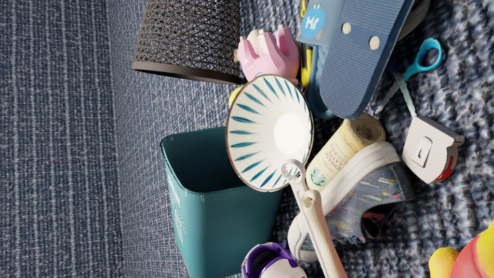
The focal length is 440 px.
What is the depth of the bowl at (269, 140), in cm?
68.6
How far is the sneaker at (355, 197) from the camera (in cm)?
56.1
